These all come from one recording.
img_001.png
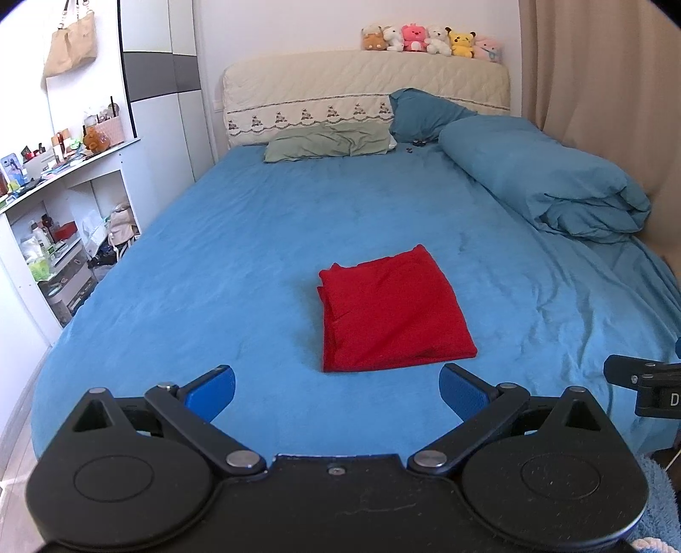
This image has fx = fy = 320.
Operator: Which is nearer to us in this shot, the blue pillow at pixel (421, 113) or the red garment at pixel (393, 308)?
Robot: red garment
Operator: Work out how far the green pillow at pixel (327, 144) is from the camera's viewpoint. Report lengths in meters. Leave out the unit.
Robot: 1.401
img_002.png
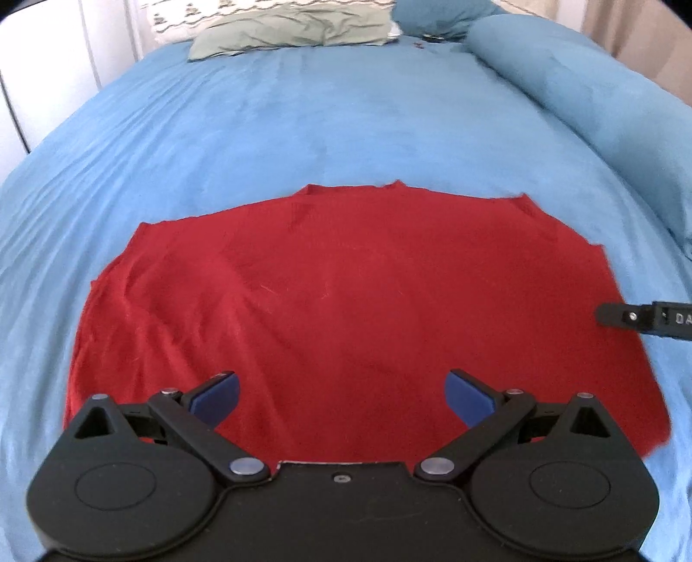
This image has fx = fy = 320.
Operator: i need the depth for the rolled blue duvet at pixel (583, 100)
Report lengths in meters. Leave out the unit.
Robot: 0.360
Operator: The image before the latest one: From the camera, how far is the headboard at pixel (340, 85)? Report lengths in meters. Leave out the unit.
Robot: 1.563
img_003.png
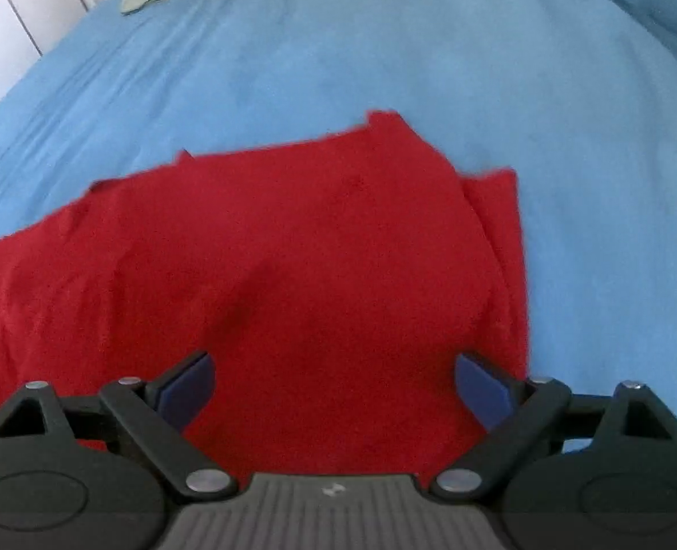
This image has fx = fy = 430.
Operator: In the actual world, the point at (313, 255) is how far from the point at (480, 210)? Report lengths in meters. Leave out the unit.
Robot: 0.075
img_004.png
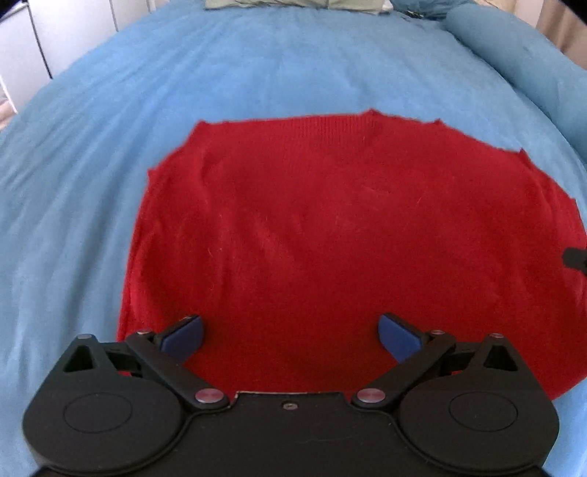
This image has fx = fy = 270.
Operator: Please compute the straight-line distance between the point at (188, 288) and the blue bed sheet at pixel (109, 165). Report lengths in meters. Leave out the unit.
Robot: 0.164
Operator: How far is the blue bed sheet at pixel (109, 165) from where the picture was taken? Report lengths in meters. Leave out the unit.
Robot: 0.202
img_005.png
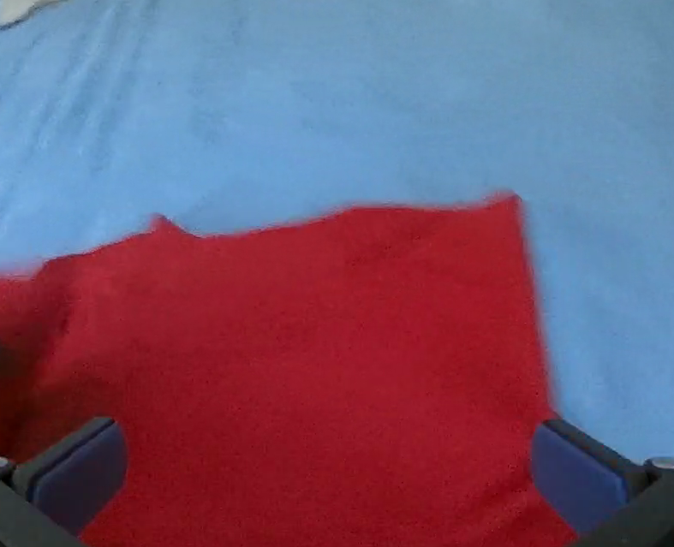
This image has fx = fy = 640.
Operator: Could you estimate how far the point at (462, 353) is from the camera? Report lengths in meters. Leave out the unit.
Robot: 0.272
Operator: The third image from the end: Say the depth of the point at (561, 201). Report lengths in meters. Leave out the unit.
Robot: 0.161
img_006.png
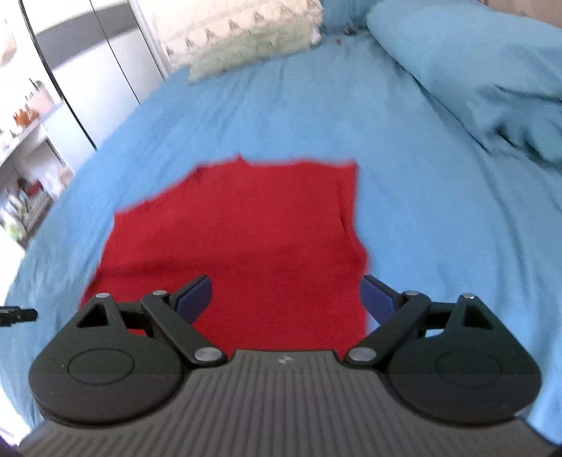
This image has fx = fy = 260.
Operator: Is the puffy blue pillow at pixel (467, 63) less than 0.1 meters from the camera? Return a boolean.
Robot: False
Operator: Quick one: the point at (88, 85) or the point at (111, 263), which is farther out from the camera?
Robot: point at (88, 85)
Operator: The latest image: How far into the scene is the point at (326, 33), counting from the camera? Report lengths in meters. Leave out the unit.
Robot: 1.026
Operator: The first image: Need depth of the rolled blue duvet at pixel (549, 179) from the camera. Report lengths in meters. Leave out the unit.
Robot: 0.682
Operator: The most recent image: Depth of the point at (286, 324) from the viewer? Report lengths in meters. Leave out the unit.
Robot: 0.256
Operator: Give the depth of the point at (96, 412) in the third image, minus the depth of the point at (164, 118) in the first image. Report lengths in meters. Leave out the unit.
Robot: -1.129
